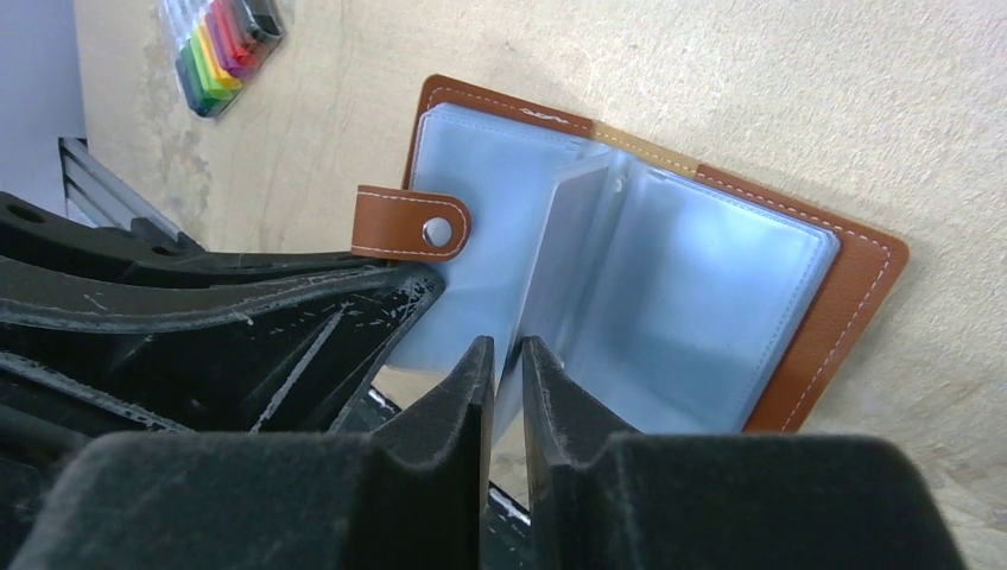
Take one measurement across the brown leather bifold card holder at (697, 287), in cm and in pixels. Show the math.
True size ≈ 14.5 cm
Edge pixels: (358, 206), (824, 386)
Apparent size = √((824 - 358)² + (386 - 206)²) = 500 px
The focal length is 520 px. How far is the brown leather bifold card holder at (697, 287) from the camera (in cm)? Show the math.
Distance from the camera = focal length · true size / apparent size = 520 · 14.5 / 500 = 15.1 cm
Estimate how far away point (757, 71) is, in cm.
14.5
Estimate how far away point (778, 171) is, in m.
0.147
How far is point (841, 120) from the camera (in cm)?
13.6
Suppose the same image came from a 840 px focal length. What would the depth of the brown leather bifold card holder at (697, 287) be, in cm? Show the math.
Distance from the camera = focal length · true size / apparent size = 840 · 14.5 / 500 = 24.4 cm
